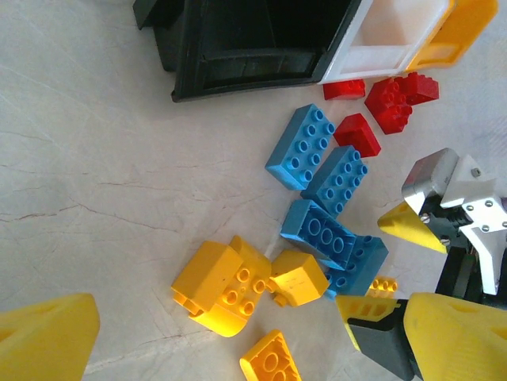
Ranking the blue lego near (x=296, y=156) and the white plastic bin near (x=388, y=32) by distance from the camera, which comes out farther? Answer: The white plastic bin
What's the blue lego near (x=296, y=156)'s width (centimetres)? Answer: Approx. 3.5 centimetres
What size is the blue lego near (x=296, y=156) along its longest edge (centimetres)? Answer: Approx. 6.7 centimetres
Would you mind estimating how wide the yellow lego near (x=298, y=282) is (centimetres)? Answer: Approx. 4.1 centimetres
Find the distance between the black rectangular plastic bin near (x=263, y=40) and the camera. [centimetres] Answer: Approx. 24.4 centimetres
